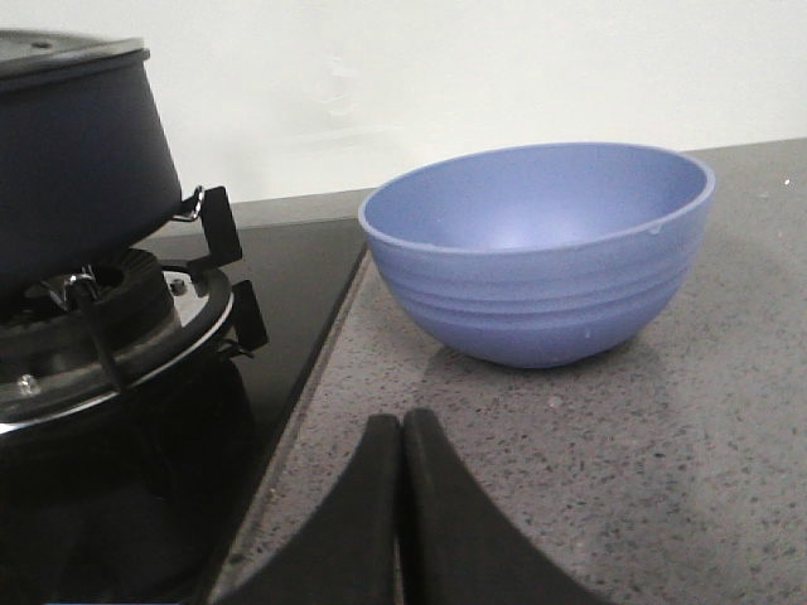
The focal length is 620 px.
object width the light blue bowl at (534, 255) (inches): 4.9
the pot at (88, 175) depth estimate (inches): 11.0
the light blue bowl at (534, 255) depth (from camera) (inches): 8.1
